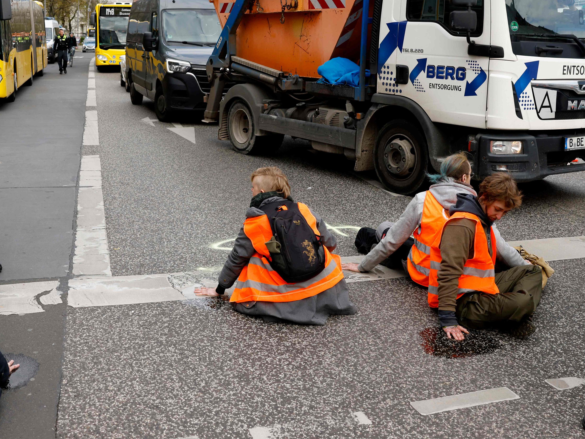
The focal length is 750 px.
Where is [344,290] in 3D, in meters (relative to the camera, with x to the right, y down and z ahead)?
(0.31, 0.42, 4.56)

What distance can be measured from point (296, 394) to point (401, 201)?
4515 mm

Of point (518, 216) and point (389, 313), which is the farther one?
point (518, 216)

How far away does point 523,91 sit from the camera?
6.87 metres

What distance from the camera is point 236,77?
1087 centimetres

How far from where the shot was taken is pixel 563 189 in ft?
28.4

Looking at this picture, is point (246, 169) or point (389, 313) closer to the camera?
point (389, 313)

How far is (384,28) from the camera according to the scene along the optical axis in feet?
25.5

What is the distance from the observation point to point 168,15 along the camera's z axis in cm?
1516

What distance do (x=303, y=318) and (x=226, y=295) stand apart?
2.00ft

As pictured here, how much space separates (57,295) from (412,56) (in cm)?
441

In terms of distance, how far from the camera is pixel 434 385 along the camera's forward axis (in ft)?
12.1

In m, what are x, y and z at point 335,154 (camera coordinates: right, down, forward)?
(0.57, -0.87, 9.98)

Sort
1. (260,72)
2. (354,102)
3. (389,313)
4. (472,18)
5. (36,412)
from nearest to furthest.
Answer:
(36,412) < (389,313) < (472,18) < (354,102) < (260,72)

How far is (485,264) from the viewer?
430cm

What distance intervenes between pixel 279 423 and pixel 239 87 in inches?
304

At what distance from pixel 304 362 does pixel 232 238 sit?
2.45 meters

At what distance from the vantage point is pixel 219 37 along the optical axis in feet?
36.5

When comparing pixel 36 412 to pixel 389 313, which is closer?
pixel 36 412

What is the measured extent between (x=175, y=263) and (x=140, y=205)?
2084mm

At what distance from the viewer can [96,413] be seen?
3309mm

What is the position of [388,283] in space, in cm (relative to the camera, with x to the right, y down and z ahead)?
(65, 43, 519)

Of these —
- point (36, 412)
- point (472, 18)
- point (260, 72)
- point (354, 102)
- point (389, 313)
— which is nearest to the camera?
point (36, 412)
